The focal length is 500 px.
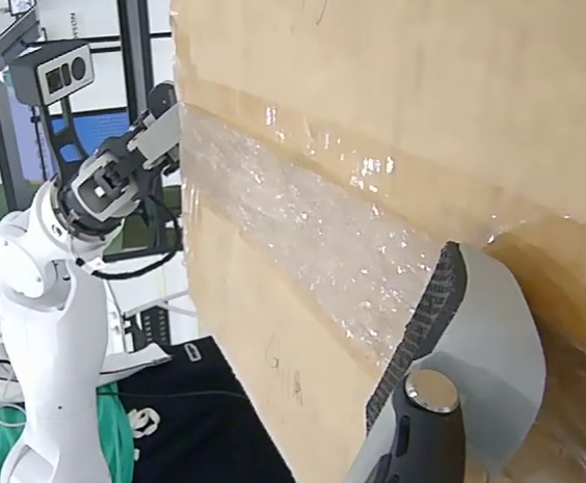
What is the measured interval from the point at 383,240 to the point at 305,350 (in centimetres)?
8.0

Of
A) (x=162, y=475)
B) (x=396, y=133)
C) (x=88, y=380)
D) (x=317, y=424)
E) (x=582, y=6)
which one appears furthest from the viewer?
(x=162, y=475)

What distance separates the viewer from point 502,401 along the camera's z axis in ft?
0.280

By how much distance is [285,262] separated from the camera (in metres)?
0.216

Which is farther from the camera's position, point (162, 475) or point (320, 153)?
point (162, 475)

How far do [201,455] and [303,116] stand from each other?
2.600 ft

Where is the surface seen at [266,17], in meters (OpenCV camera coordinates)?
(-0.011, -0.086, 0.191)

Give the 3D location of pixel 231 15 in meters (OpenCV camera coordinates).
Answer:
(-0.029, -0.101, 0.221)

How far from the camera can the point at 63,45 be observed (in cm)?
36.2

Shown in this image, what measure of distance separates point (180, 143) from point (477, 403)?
0.283m

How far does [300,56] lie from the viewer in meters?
0.174

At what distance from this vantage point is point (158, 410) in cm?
86.2

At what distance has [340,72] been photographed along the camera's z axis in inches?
6.14

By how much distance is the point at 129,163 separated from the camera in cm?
33.6

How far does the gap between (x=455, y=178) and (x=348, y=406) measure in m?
0.100

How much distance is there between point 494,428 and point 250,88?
0.171 meters

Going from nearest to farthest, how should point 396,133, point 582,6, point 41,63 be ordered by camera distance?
point 582,6 < point 396,133 < point 41,63

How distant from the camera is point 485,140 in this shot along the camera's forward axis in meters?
0.112

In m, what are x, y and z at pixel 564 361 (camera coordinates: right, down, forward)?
(0.048, 0.022, 0.097)

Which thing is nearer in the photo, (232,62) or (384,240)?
(384,240)

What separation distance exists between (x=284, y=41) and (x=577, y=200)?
0.399ft

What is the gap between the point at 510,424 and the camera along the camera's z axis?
85mm

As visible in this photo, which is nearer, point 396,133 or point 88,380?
point 396,133
